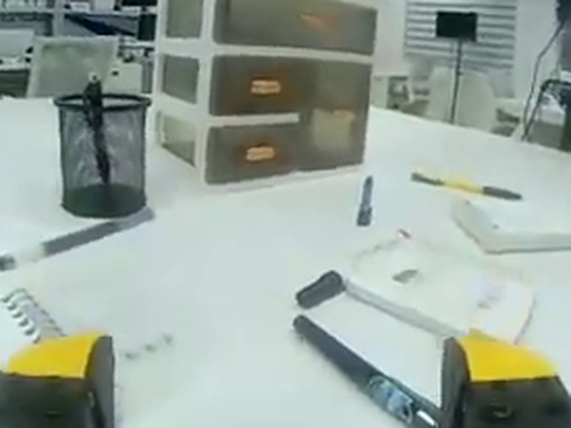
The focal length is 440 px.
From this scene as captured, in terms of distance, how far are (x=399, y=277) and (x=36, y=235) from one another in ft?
0.869

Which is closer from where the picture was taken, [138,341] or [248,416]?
[248,416]

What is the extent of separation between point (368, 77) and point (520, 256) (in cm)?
28.9

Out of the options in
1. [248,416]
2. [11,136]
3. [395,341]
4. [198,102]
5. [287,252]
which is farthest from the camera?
[11,136]

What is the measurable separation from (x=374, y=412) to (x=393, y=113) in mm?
1015

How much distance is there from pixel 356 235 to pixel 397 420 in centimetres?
20.4

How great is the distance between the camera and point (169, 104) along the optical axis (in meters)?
0.480

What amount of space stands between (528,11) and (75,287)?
532.0 centimetres

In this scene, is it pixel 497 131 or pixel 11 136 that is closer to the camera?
pixel 11 136

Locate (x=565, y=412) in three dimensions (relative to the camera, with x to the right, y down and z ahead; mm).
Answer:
(57, 44, 71)

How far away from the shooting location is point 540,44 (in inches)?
160.79

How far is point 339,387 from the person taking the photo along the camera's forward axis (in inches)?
7.70

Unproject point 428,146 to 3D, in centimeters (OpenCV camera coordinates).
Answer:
(25.3, -11.3, 73.8)

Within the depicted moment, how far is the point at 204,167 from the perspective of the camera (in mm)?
422

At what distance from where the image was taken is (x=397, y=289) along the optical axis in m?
0.263

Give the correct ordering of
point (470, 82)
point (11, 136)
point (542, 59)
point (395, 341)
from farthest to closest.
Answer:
point (470, 82)
point (542, 59)
point (11, 136)
point (395, 341)

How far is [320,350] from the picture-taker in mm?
216

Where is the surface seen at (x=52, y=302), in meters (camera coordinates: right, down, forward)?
(-0.134, 0.057, 0.229)

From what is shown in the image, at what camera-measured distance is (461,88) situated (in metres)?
4.848

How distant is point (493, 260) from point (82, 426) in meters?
0.328

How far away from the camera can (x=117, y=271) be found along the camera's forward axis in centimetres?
27.4

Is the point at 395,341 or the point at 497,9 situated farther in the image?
the point at 497,9

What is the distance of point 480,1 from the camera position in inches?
174.23
